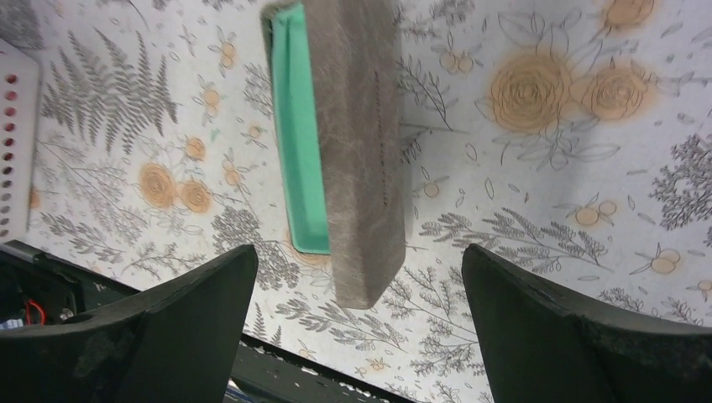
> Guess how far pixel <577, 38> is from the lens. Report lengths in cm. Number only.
18.5
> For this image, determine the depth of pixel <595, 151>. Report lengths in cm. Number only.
19.6
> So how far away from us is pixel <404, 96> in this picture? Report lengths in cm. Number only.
22.1
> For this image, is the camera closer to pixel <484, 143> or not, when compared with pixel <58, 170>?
yes
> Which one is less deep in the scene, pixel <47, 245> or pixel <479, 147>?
pixel <479, 147>
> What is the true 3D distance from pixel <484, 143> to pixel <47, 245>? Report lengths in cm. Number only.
44.3
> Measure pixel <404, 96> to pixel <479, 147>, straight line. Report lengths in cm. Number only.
5.4
